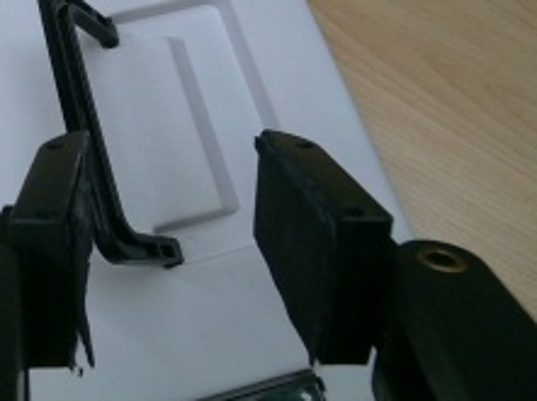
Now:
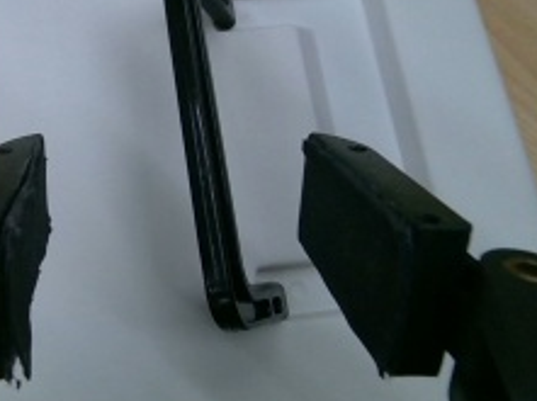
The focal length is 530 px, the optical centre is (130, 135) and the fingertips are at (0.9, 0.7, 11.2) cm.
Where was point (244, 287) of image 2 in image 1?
[128, 233]
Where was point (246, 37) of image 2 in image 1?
[128, 51]
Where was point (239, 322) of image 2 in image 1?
[122, 251]
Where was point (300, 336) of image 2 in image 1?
[192, 277]
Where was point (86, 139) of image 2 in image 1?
[10, 149]
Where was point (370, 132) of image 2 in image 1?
[237, 110]
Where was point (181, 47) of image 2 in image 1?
[58, 62]
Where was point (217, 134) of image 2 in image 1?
[96, 128]
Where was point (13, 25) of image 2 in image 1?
out of view
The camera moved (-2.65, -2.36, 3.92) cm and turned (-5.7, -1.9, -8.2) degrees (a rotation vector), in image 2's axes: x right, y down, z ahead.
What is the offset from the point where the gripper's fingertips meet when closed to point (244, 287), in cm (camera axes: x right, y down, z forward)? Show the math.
Match in image 1: (128, 233)
Lens distortion: small
Corrected for the turn = (128, 233) rotated by (5.7, 1.9, 8.2) degrees = (135, 179)
Parallax in x = 135 − 244 = -109 px
Pixels from centre = 135 − 130 = 5 px
Depth = (focal length × move right − pixels from centre × move ahead) ÷ parallax = (530 × (-2.65) − 5 × 3.92) ÷ (-109) = (-1404.5 − 19.6) ÷ (-109) = -1424.1 ÷ (-109) = 13.1 cm
Right of the camera = (x − centre x) × depth ÷ focal length = (244 − 130) × 13.1 ÷ 530 = 2.8 cm
Down from the camera = (y − centre y) × depth ÷ focal length = (287 − 135) × 13.1 ÷ 530 = 3.8 cm
Offset = (right, down, depth) − fingertips = (2.8, 3.8, 13.1) − (0.9, 0.7, 11.2) = (1.9, 3.1, 1.9) cm
Between the fingers? no
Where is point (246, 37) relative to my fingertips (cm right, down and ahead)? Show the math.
Match in image 1: (128, 51)
Lens distortion: small
Corrected for the turn = (128, 51) rotated by (5.7, 1.9, 8.2) degrees = (162, -2)
Parallax in x = 162 − 246 = -84 px
Pixels from centre = 162 − 130 = 32 px
Depth = (focal length × move right − pixels from centre × move ahead) ÷ parallax = (530 × (-2.65) − 32 × 3.92) ÷ (-84) = (-1404.5 − 125.44) ÷ (-84) = -1529.94 ÷ (-84) = 18.2 cm
Right of the camera = (x − centre x) × depth ÷ focal length = (246 − 130) × 18.2 ÷ 530 = 4.0 cm
Down from the camera = (y − centre y) × depth ÷ focal length = (37 − 135) × 18.2 ÷ 530 = -3.4 cm
Offset = (right, down, depth) − fingertips = (4.0, -3.4, 18.2) − (0.9, 0.7, 11.2) = (3.1, -4.1, 7.0) cm
Between the fingers? no
